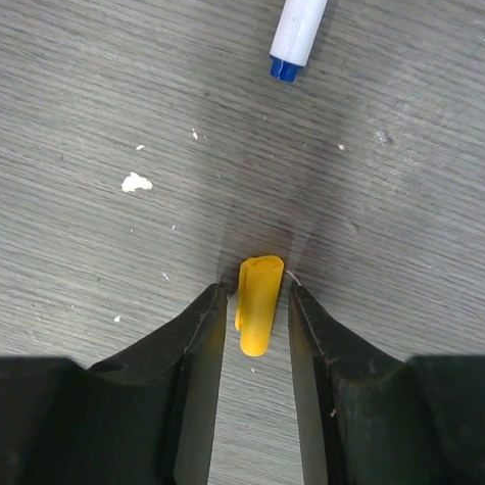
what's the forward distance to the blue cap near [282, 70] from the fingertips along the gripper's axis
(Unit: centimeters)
Approx. 2.0 cm.
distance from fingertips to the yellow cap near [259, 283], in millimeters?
About 11 mm.
